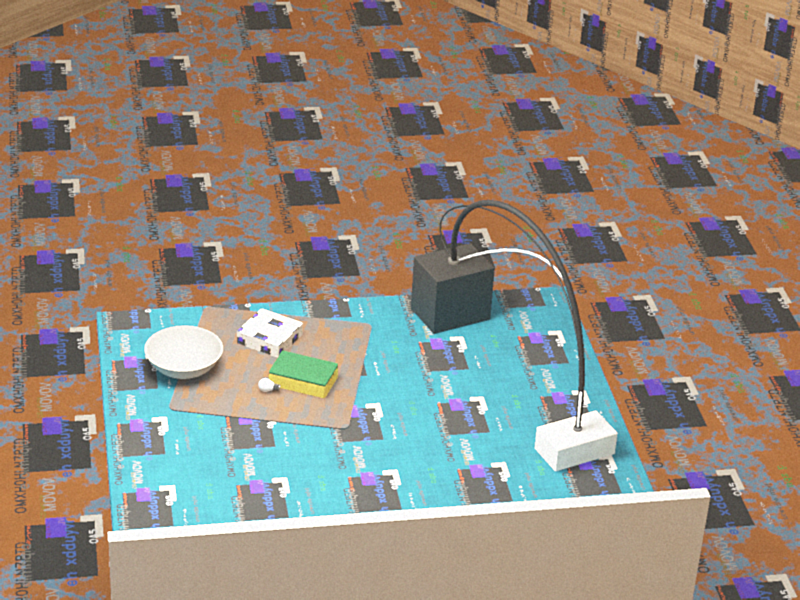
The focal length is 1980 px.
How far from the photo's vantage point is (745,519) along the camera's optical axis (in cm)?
464.0

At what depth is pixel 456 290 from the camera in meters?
3.554

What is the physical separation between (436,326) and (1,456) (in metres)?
1.549

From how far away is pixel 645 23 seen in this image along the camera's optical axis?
6.346m

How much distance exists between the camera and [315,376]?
3.406m

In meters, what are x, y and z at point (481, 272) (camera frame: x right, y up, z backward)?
(0.147, 0.049, -3.559)

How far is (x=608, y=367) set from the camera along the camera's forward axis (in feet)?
16.807

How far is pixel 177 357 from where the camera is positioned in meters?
3.480

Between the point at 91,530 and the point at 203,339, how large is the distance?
116.4 centimetres

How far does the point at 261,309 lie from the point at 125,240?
202.0 centimetres

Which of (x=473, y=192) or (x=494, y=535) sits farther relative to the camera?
(x=473, y=192)

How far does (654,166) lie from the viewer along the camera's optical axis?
600.4cm

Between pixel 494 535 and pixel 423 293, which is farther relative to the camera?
pixel 423 293

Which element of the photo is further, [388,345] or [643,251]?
[643,251]

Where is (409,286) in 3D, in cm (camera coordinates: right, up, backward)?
(2.6, 3.7, -539.4)

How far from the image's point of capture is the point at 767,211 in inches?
228.93

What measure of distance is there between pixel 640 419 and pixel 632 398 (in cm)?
8.8
